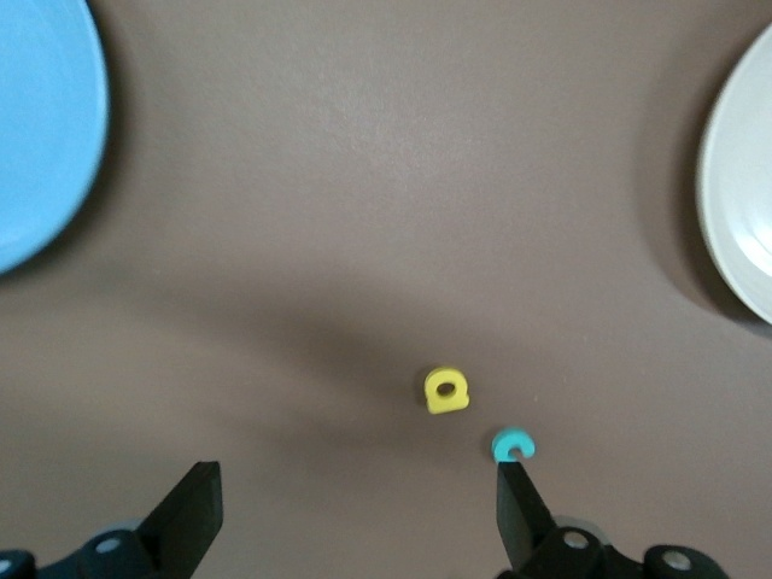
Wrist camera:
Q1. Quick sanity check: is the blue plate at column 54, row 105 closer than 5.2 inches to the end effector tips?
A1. Nope

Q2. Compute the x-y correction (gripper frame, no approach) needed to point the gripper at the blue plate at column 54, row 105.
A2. 6.3 inches left / 5.9 inches up

